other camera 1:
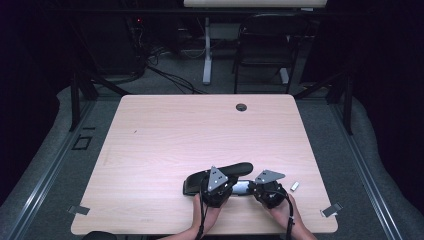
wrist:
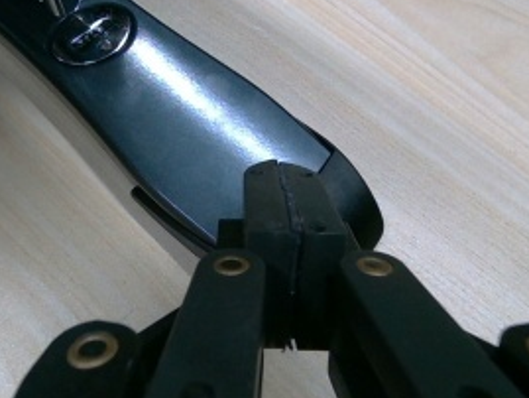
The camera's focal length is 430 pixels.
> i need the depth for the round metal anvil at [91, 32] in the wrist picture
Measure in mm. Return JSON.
{"estimate_mm": 137}
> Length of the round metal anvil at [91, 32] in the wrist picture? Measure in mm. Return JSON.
{"estimate_mm": 27}
